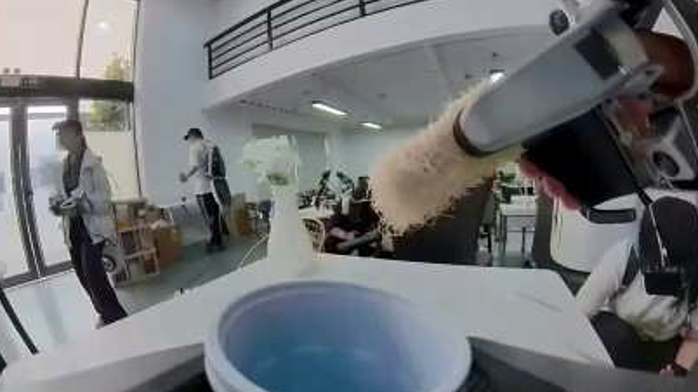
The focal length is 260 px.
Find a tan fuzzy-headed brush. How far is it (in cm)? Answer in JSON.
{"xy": [428, 174], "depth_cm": 11.6}
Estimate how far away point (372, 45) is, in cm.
274.1
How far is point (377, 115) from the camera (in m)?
5.057
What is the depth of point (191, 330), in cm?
35.8
